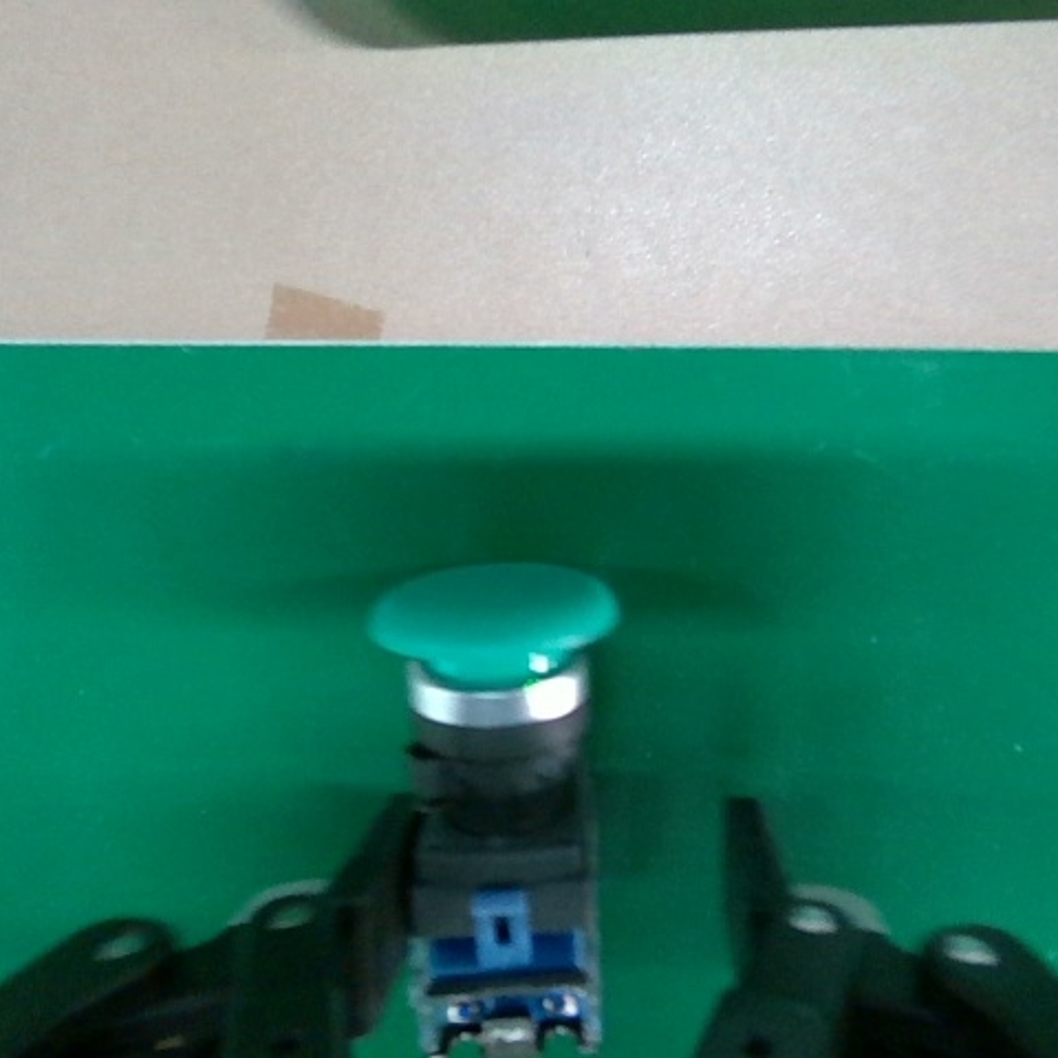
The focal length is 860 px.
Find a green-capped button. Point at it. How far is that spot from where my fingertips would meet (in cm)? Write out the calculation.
Where the fingertips would meet: pixel (581, 843), depth ≈ 16.4 cm
Green-capped button: pixel (488, 627), depth ≈ 12.9 cm
Forward = object depth − fingertip depth = 12.9 − 16.4 = -3.5 cm
Right of the fingertips ≈ -1.2 cm
Down from the fingertips ≈ -4.6 cm
Total distance = √(forward² + right² + down²) = √((-3.5)² + (-1.2)² + (-4.6)²) = 5.9 cm
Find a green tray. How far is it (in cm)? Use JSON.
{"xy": [992, 611], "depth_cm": 15.2}
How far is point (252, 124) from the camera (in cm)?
20.8
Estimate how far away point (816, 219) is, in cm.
20.6
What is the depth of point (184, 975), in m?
0.11
